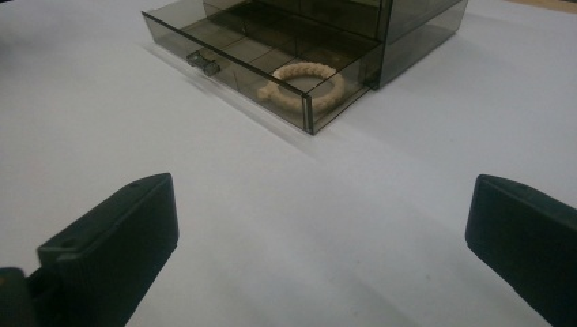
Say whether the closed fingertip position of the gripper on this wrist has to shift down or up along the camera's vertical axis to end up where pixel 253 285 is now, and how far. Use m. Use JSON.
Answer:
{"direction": "down", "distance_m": 0.046}

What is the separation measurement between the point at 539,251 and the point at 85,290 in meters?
0.094

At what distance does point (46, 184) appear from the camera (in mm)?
176

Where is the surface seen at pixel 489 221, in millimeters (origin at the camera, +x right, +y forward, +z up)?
(54, 79, -16)

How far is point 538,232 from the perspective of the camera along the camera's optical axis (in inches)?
2.60

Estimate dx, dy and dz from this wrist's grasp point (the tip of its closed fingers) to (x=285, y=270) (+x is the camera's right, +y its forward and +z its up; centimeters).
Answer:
(-1.0, 1.9, -4.1)

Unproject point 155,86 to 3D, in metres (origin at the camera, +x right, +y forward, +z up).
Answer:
(-0.112, 0.249, 0.065)

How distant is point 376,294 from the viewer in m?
0.123

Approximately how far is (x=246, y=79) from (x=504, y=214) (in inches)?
6.92

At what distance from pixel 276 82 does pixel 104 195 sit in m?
0.121

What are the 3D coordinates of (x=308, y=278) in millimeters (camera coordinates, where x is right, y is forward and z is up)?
(9, 129, -50)

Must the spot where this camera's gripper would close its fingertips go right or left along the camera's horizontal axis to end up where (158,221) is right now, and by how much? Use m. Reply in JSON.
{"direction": "left", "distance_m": 0.042}

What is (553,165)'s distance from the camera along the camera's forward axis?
0.547 feet

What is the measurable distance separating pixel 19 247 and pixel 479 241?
199mm

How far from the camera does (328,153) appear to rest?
0.182 m

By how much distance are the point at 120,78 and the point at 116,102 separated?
0.041m

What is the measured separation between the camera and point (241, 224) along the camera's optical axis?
0.492 ft

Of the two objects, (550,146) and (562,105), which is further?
(562,105)

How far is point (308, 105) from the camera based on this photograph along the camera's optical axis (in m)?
0.176

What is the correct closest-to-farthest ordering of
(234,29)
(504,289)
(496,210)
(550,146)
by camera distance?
1. (496,210)
2. (504,289)
3. (550,146)
4. (234,29)

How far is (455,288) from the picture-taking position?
12.3 centimetres

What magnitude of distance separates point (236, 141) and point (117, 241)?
137 millimetres

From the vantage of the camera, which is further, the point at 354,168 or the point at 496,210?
the point at 354,168

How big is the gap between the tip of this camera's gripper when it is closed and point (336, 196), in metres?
0.051

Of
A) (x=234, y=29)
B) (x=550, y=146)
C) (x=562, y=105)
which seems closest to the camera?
(x=550, y=146)

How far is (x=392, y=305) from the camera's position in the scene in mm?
119

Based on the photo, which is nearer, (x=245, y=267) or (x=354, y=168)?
(x=245, y=267)
